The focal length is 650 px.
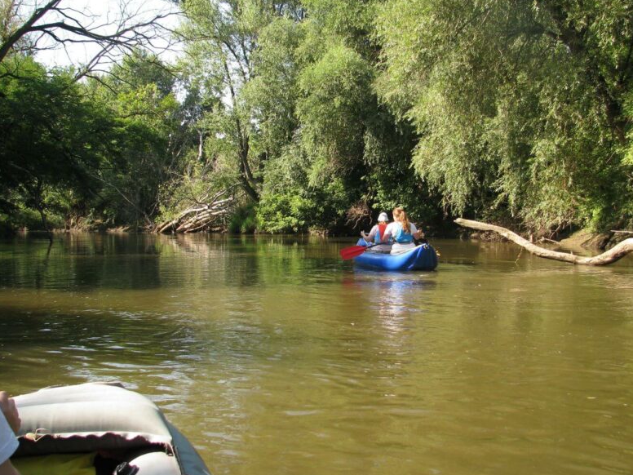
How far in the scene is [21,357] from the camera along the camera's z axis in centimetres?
559

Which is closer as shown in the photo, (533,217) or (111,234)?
(533,217)

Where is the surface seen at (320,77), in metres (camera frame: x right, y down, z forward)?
(0.17, -5.95, 23.85)

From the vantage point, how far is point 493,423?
386 centimetres

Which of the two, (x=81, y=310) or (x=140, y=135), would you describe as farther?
(x=140, y=135)

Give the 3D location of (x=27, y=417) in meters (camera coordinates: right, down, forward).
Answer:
(-1.08, 0.67, 2.45)

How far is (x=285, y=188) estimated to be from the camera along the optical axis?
1162 inches

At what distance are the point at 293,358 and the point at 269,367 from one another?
1.12 feet

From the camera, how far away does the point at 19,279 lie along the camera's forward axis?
38.2 feet

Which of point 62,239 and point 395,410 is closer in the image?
point 395,410

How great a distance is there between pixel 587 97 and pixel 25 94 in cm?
1449

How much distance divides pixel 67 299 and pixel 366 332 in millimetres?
4762

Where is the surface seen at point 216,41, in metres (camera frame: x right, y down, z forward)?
(-4.59, -9.02, 29.62)

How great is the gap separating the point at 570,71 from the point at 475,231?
40.4 ft

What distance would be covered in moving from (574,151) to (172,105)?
15405 millimetres

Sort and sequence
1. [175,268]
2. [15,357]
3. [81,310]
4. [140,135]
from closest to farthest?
1. [15,357]
2. [81,310]
3. [175,268]
4. [140,135]

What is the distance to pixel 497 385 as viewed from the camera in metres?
4.64

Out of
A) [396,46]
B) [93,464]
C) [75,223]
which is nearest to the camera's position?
[93,464]

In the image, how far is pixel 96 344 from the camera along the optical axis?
6127 mm

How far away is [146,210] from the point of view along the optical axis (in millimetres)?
37810

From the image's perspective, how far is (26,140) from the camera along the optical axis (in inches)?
734

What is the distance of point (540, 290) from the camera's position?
386 inches

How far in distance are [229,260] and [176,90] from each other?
32.0 meters
